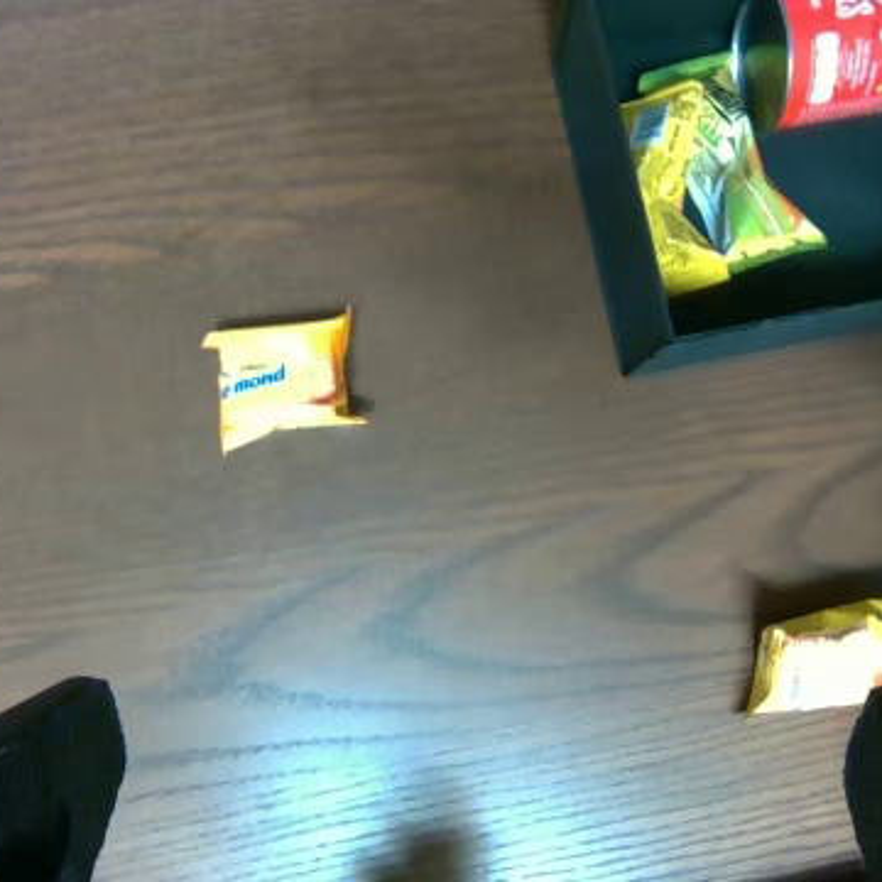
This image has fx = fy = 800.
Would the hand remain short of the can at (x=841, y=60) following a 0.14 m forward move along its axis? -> Yes
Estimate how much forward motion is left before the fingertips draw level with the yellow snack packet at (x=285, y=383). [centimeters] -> 28.5
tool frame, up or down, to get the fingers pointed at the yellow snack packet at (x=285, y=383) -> down
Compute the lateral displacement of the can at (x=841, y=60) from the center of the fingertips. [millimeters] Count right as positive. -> +168
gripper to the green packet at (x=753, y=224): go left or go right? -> right
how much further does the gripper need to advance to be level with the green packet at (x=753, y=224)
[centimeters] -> 32.6
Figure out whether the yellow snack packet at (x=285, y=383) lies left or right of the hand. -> left
